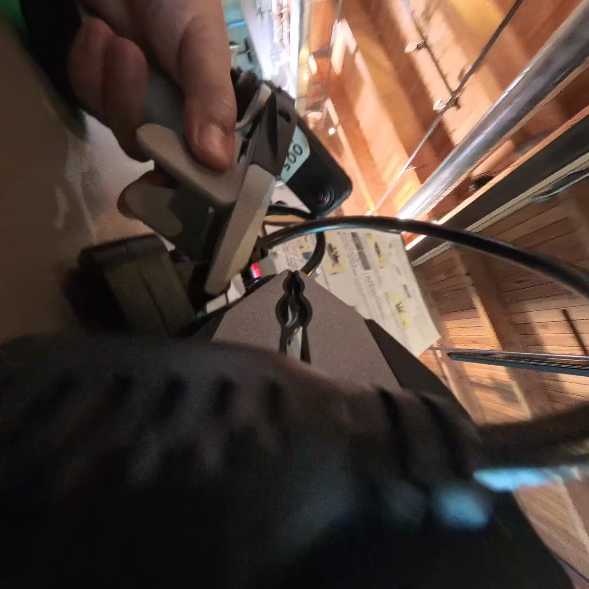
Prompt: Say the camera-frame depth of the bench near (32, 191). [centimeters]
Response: about 9.1 centimeters

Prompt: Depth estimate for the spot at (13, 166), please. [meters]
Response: about 0.087 meters

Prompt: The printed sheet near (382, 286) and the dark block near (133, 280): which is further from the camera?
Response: the printed sheet

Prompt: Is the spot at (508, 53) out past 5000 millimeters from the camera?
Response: no

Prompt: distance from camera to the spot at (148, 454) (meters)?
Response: about 0.055 meters

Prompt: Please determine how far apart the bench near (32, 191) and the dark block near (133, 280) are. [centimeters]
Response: about 5.3 centimeters

